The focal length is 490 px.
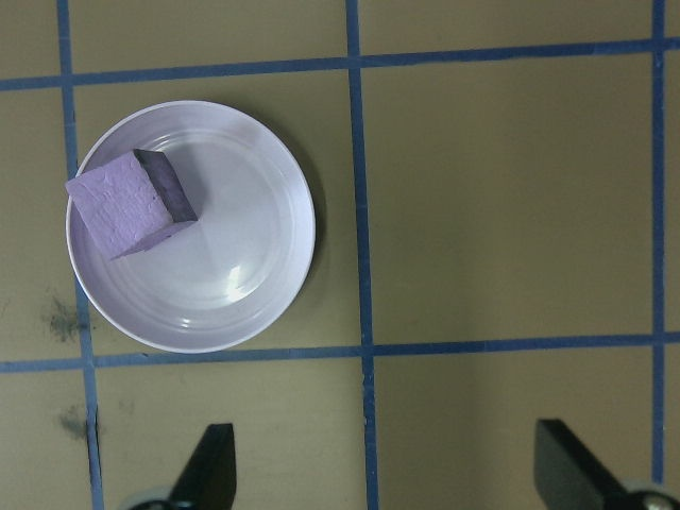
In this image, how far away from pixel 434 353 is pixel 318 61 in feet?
0.848

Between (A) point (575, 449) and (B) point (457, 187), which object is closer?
(A) point (575, 449)

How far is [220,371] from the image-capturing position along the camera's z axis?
1.368ft

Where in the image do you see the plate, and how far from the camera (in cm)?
(244, 266), 40.8 cm

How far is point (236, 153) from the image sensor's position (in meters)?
0.401

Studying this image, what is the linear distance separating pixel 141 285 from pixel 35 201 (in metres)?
0.116

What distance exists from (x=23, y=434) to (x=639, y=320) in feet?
1.747

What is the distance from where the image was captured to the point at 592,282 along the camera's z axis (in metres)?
0.402

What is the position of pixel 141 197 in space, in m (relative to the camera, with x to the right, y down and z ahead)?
(-0.145, -0.039, 0.349)

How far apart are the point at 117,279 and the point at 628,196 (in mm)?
422

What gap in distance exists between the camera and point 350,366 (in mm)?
413

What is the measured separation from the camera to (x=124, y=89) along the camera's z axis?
0.406m

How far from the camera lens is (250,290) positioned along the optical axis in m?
0.408

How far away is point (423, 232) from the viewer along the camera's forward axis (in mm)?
404

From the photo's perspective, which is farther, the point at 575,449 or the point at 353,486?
the point at 353,486

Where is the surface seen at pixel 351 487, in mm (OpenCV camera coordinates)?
(4, 201, 419)

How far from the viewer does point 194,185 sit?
1.329 ft

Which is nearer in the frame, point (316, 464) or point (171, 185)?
point (171, 185)
